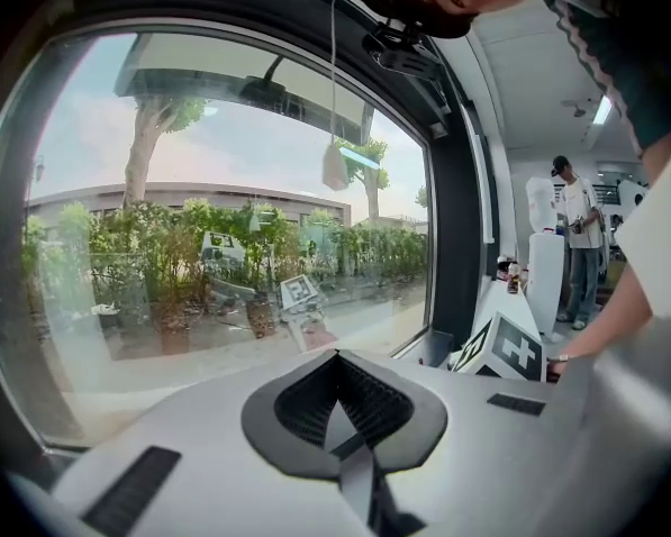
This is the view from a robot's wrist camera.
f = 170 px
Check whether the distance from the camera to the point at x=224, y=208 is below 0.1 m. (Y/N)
N
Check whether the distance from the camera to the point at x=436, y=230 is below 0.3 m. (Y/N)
N
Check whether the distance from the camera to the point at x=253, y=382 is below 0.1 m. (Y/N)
Y
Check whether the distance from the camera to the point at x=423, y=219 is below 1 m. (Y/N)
Y
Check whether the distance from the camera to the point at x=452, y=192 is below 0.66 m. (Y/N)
Y
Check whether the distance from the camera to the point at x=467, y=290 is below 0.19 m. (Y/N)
N
